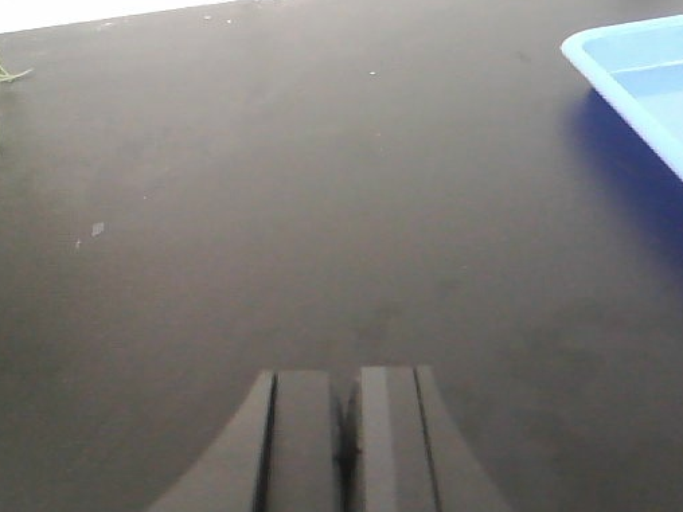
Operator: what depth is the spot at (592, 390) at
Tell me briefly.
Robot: About 264 millimeters from the camera.
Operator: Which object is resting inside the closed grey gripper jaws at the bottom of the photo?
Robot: No object can be seen in the gripper jaws, which appear empty.
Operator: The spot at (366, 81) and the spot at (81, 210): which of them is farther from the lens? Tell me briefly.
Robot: The spot at (366, 81) is farther.
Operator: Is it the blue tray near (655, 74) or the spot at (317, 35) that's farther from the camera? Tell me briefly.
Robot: My answer is the spot at (317, 35).
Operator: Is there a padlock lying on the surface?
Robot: No, there isn't.
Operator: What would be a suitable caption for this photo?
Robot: A gripper hovers over a mostly bare dark surface, with part of a plastic container at the edge of view.
